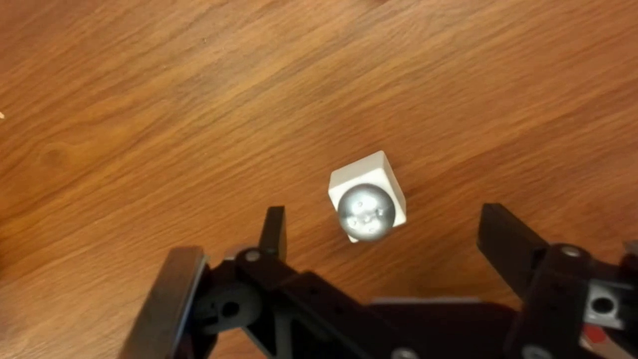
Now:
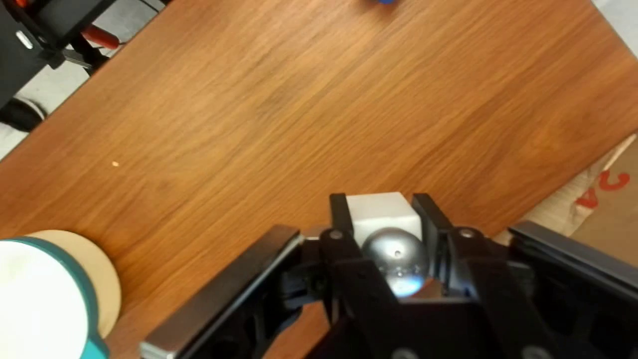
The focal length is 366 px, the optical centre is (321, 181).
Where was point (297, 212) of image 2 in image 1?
[207, 230]
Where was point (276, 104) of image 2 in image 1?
[203, 86]
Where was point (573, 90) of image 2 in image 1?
[621, 164]
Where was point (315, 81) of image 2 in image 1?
[259, 65]
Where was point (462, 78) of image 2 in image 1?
[462, 108]
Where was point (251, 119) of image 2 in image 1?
[169, 98]
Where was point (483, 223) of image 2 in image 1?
hidden
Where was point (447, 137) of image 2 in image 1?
[421, 185]
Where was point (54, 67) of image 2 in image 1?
out of view
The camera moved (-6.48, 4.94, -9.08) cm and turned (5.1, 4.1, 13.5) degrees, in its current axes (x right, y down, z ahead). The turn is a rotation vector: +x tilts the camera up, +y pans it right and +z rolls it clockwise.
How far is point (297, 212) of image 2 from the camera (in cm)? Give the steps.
In image 1: (207, 230)
Lens distortion: small
With the camera's turn undone = (207, 230) rotated by (-5.1, -4.1, -13.5) degrees = (195, 295)
Parallax in x = 195 − 297 = -102 px
Pixels from centre = 195 − 321 = -126 px
Depth = (focal length × move right − pixels from centre × move ahead) ÷ parallax = (366 × (-6.48) − (-126) × (-9.08)) ÷ (-102) = (-2371.68 − 1144.08) ÷ (-102) = -3515.76 ÷ (-102) = 34.5 cm
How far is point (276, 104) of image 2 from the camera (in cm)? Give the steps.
In image 1: (203, 86)
Lens distortion: small
With the camera's turn undone = (203, 86) rotated by (-5.1, -4.1, -13.5) degrees = (160, 151)
Parallax in x = 160 − 276 = -116 px
Pixels from centre = 160 − 321 = -161 px
Depth = (focal length × move right − pixels from centre × move ahead) ÷ parallax = (366 × (-6.48) − (-161) × (-9.08)) ÷ (-116) = (-2371.68 − 1461.88) ÷ (-116) = -3833.56 ÷ (-116) = 33.0 cm
